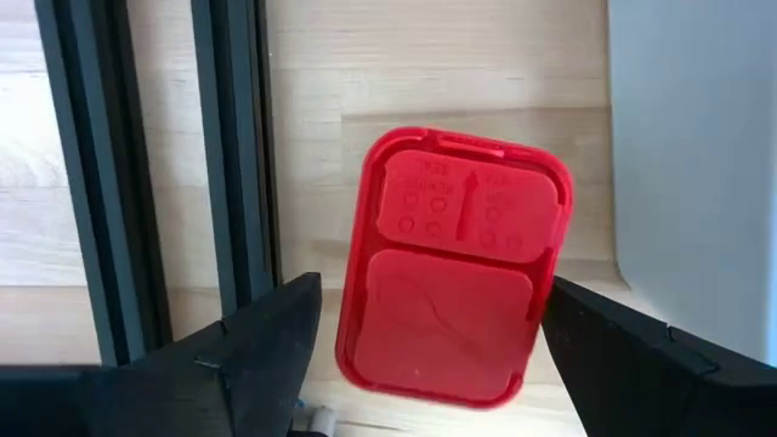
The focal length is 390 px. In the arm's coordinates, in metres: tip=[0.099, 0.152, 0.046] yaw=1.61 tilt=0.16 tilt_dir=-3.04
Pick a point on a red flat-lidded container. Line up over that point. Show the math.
Red flat-lidded container: pixel (452, 266)
Where the gripper would land: (428, 290)
Offset right in the picture: about 0.004 m
Offset up in the picture: about 0.011 m
Picture right, in the arm's axes = (cos(yaw), sin(yaw)) = (cos(1.61), sin(1.61)) = (-0.039, 0.999)
Picture up, in the arm's axes = (-sin(yaw), cos(yaw)) = (-0.999, -0.039)
Move = offset right * picture right + offset up * picture up = 0.004 * (-0.039, 0.999) + 0.011 * (-0.999, -0.039) = (-0.011, 0.004) m
Target = tip + move = (0.099, 0.152) + (-0.011, 0.004) = (0.088, 0.156) m
Distance to move = sqrt((-0.011)^2 + 0.004^2) = 0.012 m
Lined up before the move (within 0.02 m)? 0.012 < 0.02, so yes
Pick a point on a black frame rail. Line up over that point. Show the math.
Black frame rail: pixel (237, 158)
Where the gripper would land: (428, 290)
Offset right in the picture: about -0.070 m
Offset up in the picture: about 0.035 m
Picture right, in the arm's axes = (cos(yaw), sin(yaw)) = (cos(1.61), sin(1.61)) = (-0.039, 0.999)
Picture up, in the arm's axes = (-sin(yaw), cos(yaw)) = (-0.999, -0.039)
Move = offset right * picture right + offset up * picture up = -0.070 * (-0.039, 0.999) + 0.035 * (-0.999, -0.039) = (-0.032, -0.071) m
Target = tip + move = (0.099, 0.152) + (-0.032, -0.071) = (0.067, 0.081) m
Distance to move = sqrt((-0.032)^2 + (-0.071)^2) = 0.078 m
Lined up before the move (within 0.02 m)? 0.078 >= 0.02, so no
